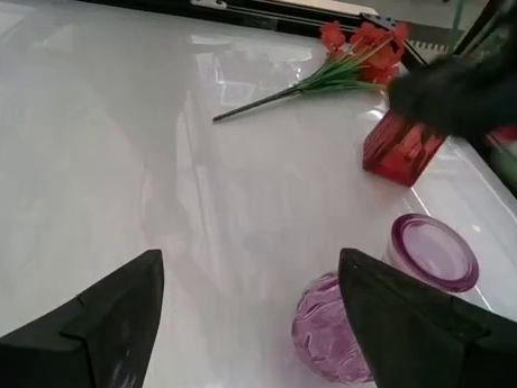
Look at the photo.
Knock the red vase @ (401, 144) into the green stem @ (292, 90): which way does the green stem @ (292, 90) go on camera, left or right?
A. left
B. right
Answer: A
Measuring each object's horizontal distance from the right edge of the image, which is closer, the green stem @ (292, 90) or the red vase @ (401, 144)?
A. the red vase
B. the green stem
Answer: A
